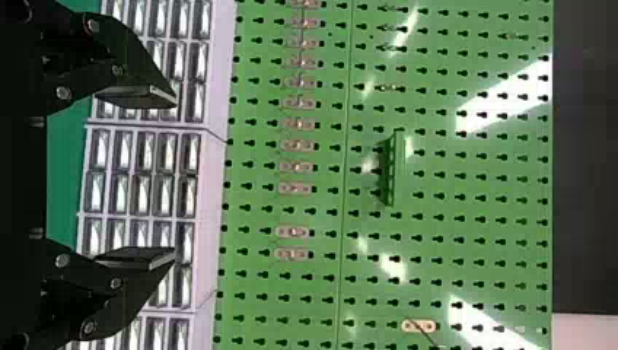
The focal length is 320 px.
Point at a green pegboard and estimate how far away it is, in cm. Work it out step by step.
Location: (423, 212)
Edges: (228, 175), (550, 175)
Apparent span = 550 − 228 = 322 px
Actual span ≈ 76.4 cm
Depth = focal length × actual span ÷ apparent span = 320 × 76.4 ÷ 322 = 75.9 cm
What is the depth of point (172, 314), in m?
0.560
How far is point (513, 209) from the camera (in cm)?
74.0
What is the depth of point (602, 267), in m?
0.823
